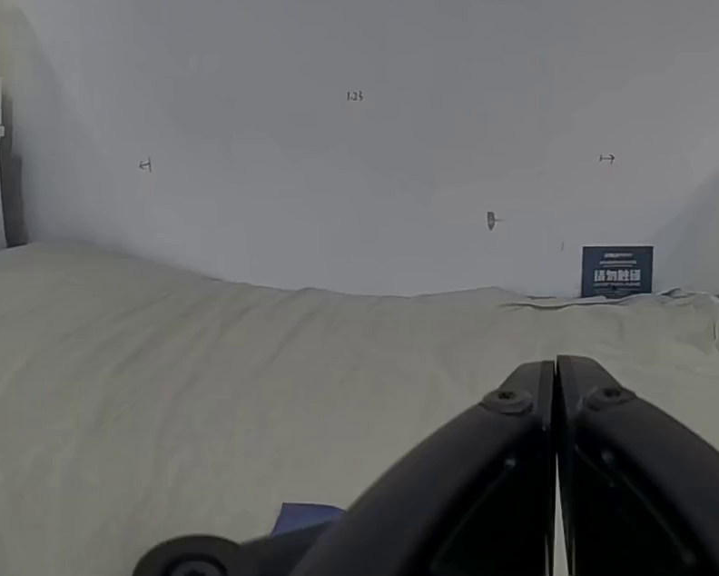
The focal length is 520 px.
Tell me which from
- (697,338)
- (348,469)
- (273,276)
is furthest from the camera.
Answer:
(273,276)

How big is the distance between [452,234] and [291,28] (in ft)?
2.130

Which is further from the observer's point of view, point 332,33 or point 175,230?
point 175,230

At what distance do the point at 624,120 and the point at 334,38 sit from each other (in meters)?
0.734

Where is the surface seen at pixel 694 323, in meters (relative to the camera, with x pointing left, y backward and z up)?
(-0.637, -0.873, -0.103)

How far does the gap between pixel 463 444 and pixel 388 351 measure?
0.875 meters

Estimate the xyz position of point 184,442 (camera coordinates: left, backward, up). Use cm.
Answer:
(24.5, -68.9, -21.3)

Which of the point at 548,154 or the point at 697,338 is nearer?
the point at 697,338

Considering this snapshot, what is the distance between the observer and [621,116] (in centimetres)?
102.7

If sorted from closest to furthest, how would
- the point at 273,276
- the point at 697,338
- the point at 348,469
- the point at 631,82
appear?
the point at 348,469 → the point at 697,338 → the point at 631,82 → the point at 273,276

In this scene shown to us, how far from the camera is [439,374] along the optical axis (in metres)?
0.849

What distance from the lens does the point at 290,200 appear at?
4.361ft

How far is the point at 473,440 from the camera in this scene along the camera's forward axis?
0.275 ft

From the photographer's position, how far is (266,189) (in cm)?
134.0

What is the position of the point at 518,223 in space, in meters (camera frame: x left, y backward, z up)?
(-0.374, -1.178, 0.150)

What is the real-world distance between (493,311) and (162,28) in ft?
3.785

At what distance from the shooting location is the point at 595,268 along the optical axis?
1.160 metres

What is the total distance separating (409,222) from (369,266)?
0.519ft

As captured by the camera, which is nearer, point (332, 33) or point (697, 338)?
point (697, 338)

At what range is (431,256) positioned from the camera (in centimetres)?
126.5

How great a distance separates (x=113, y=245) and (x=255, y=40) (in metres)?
0.777

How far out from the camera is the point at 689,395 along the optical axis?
2.122 feet

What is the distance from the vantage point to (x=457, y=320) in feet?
3.517
